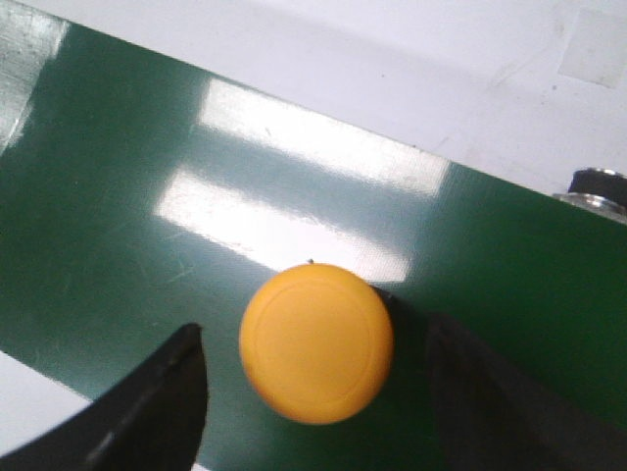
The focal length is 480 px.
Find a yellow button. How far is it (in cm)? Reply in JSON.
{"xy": [316, 340], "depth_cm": 12.7}
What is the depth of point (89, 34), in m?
0.229
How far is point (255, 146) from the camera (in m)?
0.208
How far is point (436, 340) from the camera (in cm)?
10.6
